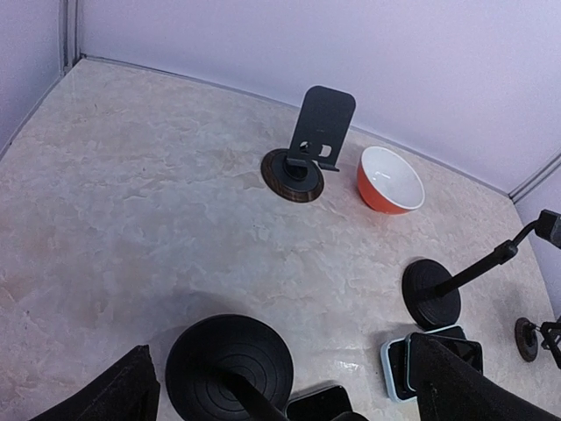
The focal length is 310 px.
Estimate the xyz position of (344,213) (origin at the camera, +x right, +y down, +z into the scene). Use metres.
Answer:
(0.089, 0.003, 0.432)

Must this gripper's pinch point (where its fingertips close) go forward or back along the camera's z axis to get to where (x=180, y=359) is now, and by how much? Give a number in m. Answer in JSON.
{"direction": "forward", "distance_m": 0.126}

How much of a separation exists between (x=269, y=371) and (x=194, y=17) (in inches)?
19.79

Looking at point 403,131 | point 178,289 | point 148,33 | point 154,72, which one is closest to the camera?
point 178,289

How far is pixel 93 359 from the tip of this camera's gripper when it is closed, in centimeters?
22.3

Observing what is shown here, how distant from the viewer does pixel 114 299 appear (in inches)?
10.09

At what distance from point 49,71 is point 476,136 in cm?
88.8

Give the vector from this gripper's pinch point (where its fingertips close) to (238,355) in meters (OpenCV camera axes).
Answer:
(-0.037, 0.072, 0.148)

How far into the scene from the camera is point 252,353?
24.4cm

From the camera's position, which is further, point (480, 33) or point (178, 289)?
point (480, 33)

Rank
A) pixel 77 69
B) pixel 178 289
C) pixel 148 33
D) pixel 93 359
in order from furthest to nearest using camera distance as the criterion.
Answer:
pixel 148 33, pixel 77 69, pixel 178 289, pixel 93 359

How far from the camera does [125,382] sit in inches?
2.88

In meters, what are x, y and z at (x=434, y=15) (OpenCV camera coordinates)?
(0.258, -0.329, 0.404)

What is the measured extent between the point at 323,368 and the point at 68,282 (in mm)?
270

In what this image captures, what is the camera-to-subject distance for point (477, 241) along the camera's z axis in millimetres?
534

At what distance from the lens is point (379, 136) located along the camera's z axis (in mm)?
634

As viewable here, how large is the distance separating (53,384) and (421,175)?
653 mm

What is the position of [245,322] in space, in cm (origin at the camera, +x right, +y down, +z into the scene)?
(-3.0, 9.5, 25.3)

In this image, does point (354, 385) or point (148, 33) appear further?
point (148, 33)

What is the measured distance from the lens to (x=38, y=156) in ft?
0.978

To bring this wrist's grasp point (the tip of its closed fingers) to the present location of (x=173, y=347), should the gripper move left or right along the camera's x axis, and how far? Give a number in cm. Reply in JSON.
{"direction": "left", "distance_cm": 9.3}

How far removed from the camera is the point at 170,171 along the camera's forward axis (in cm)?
36.2

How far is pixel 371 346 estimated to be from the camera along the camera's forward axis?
32.7 centimetres

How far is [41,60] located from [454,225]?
787mm

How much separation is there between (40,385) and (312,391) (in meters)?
0.260

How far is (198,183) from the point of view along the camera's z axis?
14.50 inches

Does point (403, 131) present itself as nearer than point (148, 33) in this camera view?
No
